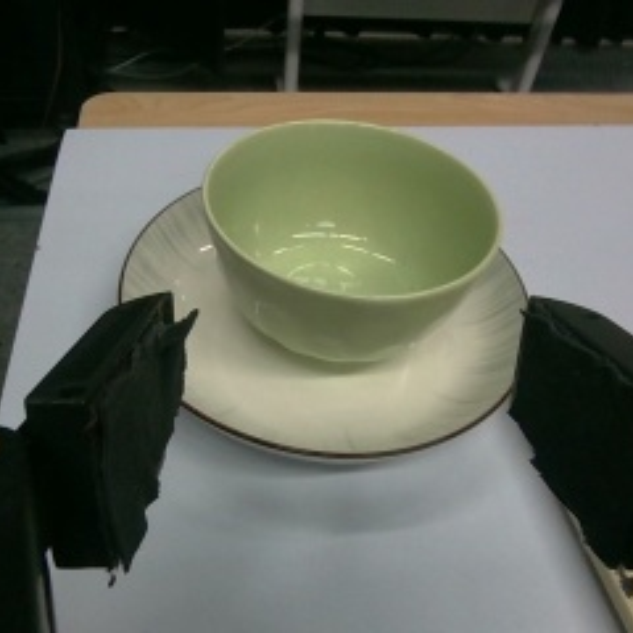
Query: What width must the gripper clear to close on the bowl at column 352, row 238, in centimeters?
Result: roughly 11.1 centimeters
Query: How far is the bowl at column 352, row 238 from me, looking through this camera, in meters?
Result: roughly 0.298 meters
